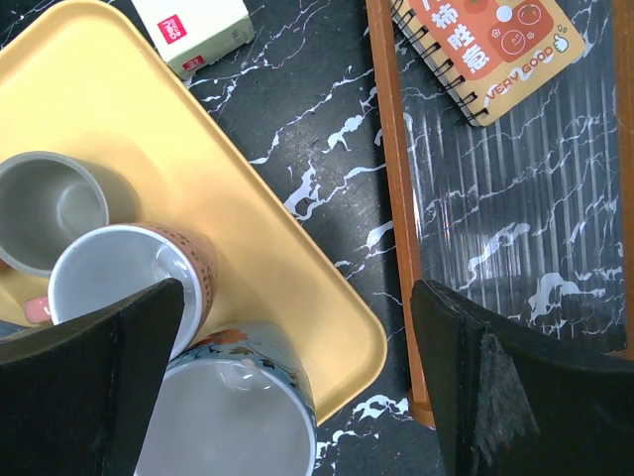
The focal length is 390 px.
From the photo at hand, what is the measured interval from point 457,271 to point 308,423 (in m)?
0.156

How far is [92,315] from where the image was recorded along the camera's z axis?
100 millimetres

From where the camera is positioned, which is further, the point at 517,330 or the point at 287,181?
the point at 287,181

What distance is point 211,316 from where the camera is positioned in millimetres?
265

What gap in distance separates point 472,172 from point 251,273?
0.538 feet

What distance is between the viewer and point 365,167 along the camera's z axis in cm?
26.0

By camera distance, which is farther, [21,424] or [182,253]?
[182,253]

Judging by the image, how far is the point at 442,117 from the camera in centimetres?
25.7

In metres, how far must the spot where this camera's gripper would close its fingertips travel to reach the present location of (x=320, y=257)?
0.107

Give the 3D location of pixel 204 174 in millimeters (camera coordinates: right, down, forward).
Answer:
(-74, -44, 254)

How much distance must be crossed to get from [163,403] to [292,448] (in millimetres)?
64

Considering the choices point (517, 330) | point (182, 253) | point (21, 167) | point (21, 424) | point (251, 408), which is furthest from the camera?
point (251, 408)

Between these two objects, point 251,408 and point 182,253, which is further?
point 251,408

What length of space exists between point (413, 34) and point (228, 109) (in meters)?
0.126

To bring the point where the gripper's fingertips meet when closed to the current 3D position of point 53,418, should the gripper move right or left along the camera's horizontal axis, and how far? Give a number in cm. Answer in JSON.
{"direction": "left", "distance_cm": 4.2}

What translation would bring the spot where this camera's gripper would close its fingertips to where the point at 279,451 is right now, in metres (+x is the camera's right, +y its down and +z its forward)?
(-0.011, 0.088, 0.045)

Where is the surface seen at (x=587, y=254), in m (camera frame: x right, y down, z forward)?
(0.191, 0.009, 0.273)

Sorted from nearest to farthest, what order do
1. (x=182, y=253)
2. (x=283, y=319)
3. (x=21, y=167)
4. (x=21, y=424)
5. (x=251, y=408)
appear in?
(x=21, y=424), (x=182, y=253), (x=21, y=167), (x=251, y=408), (x=283, y=319)

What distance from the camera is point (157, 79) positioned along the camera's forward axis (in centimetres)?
24.5

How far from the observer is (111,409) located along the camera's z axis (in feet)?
0.309

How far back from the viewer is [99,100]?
24.5 centimetres

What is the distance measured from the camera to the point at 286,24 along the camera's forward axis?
0.813 ft

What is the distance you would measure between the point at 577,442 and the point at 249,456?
17.8cm

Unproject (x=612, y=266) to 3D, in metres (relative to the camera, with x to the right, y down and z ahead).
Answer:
(0.210, 0.017, 0.274)

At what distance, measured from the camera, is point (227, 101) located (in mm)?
252

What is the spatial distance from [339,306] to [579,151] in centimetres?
19.6

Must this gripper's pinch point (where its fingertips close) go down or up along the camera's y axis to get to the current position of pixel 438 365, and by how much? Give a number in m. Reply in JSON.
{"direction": "down", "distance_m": 0.021}
